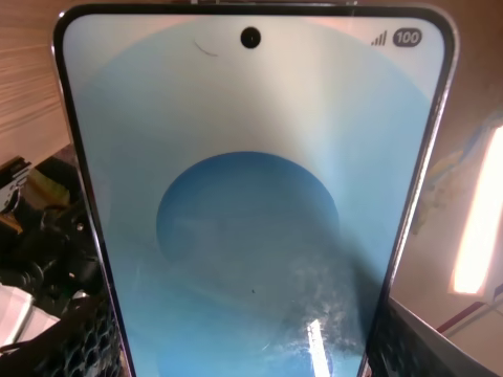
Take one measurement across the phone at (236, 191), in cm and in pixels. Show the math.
Actual size ≈ 6.9 cm
Edges: (85, 191), (417, 191)
Size in pixels = 417 - 85 = 332 px
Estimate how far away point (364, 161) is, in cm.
6.7
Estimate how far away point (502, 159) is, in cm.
232.3
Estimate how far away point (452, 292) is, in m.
2.70
